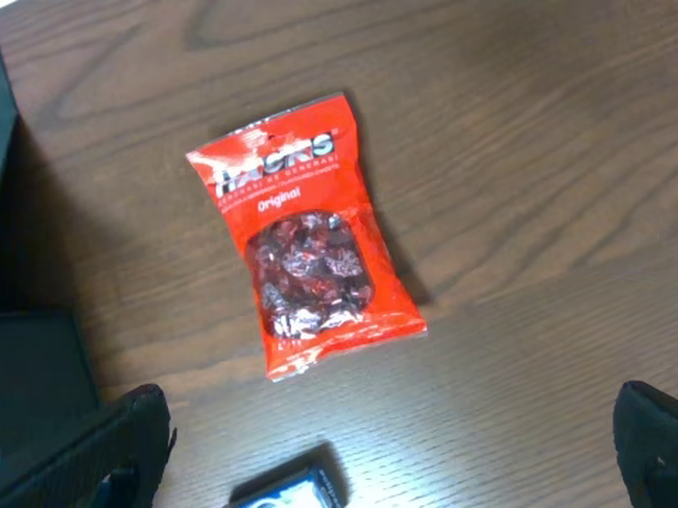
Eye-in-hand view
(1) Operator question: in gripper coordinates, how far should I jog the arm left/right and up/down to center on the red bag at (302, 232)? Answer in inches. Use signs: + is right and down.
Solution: (-2.1, 1.5)
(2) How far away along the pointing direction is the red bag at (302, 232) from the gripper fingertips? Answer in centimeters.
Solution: 20.0
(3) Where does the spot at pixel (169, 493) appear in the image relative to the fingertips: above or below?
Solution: below
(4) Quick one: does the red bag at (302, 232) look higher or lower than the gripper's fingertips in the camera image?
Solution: higher
